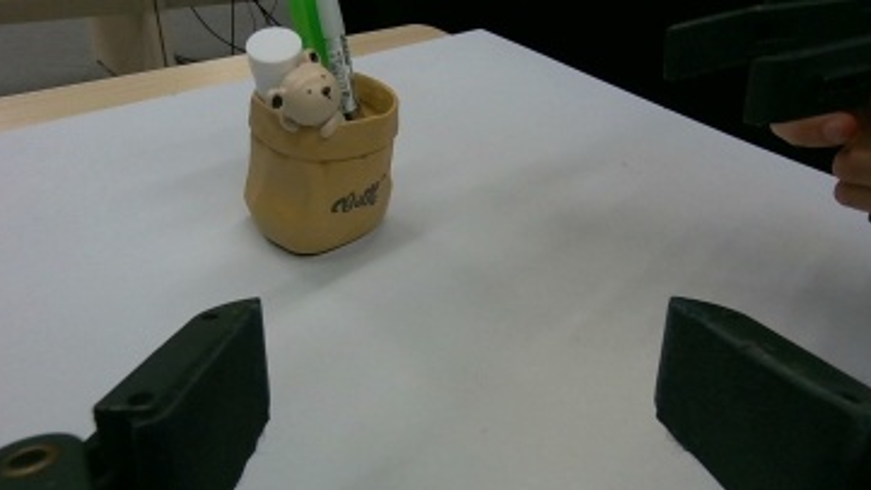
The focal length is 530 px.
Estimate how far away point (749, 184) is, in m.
0.44
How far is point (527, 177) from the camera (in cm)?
39.9
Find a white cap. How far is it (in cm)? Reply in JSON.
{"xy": [271, 47], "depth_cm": 23.5}
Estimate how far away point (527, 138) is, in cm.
44.8
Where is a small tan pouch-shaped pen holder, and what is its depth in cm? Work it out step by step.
Pixel: (317, 184)
Endpoints: (251, 158), (389, 167)
Size in pixels = sqrt((389 - 251)^2 + (167 - 158)^2) = 138 px
Real size ≈ 7.2 cm
Depth = focal length * real size / size in pixels = 530 * 7.2 / 138 = 27.7 cm
